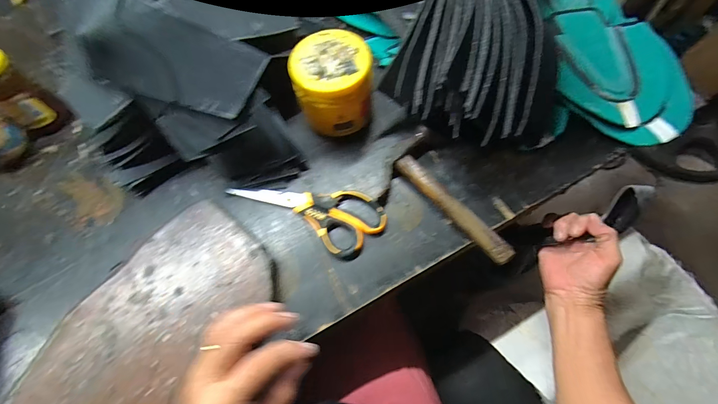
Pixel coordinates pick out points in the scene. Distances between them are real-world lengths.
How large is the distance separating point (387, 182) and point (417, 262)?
0.103 metres

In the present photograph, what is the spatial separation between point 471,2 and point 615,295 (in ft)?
1.568

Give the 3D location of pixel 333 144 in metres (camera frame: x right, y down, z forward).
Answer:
(-0.036, -0.080, 0.432)

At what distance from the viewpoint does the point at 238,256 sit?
35.1cm

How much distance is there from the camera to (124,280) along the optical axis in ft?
1.131

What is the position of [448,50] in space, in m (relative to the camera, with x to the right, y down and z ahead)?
(0.099, -0.169, 0.344)

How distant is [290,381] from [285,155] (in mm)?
254

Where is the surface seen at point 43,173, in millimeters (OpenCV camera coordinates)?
(-437, -40, 430)

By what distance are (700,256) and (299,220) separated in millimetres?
1467

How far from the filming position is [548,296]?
0.398 metres

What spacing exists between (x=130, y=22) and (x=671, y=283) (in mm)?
803

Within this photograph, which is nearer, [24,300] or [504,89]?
[504,89]

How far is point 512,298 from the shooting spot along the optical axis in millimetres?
571

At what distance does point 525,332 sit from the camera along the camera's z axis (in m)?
0.494

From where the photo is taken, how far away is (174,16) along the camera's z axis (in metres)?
0.284

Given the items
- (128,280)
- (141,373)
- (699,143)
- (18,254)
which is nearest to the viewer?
(141,373)

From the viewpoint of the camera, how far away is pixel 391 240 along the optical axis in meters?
0.370

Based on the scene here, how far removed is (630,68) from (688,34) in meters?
1.865

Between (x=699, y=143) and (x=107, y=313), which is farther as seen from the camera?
(x=699, y=143)

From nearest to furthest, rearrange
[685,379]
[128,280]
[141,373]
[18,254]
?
1. [141,373]
2. [128,280]
3. [18,254]
4. [685,379]

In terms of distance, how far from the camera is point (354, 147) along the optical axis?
0.428m

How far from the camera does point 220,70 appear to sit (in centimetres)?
30.7
